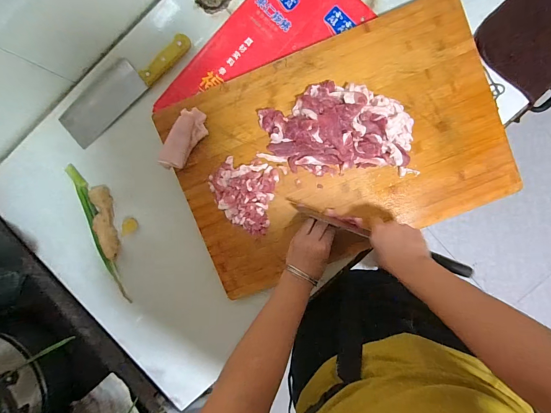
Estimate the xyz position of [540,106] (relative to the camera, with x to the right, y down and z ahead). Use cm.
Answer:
(88.5, -33.4, 96.7)

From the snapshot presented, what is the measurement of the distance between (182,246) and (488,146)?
1.960 ft

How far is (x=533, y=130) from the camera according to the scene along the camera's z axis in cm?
115.3

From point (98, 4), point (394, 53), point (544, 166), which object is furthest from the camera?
point (544, 166)

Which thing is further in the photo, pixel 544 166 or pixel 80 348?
pixel 544 166

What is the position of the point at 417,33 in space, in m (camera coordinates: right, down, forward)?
(0.242, -0.294, 0.508)

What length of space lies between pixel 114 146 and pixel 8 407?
428mm

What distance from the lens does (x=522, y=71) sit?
52.4 cm

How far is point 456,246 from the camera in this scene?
4.019ft

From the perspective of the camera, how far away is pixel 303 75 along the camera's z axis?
53.8cm

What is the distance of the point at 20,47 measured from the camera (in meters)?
0.511

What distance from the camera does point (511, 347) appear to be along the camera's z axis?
0.993 feet

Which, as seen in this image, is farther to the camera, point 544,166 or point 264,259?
point 544,166

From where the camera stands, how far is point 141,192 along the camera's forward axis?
0.627m

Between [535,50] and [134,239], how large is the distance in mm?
821

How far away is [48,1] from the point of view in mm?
514

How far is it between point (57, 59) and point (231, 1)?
0.323m

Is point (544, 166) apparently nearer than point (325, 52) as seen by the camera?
No

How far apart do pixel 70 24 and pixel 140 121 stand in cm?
18.3

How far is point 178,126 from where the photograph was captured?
1.777 feet

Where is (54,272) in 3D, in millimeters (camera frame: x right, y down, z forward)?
(-432, 129, 645)

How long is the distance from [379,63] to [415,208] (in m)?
0.263

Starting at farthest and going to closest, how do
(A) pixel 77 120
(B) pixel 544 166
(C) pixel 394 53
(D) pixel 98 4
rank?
(B) pixel 544 166
(A) pixel 77 120
(D) pixel 98 4
(C) pixel 394 53
